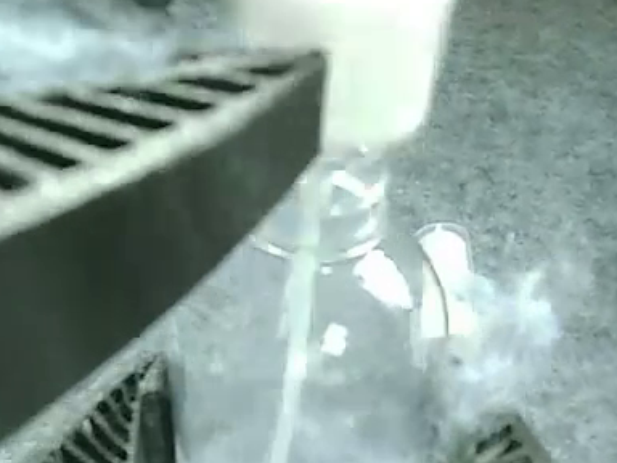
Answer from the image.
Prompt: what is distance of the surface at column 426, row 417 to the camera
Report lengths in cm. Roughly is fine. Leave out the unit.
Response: 11

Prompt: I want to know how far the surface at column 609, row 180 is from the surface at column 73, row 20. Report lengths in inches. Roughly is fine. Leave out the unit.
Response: 9

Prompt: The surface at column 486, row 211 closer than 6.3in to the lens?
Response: no

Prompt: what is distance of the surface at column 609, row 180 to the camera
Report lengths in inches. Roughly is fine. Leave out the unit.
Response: 10

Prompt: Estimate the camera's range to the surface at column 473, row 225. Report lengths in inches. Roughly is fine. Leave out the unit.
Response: 9

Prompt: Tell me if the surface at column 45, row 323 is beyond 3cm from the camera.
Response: yes

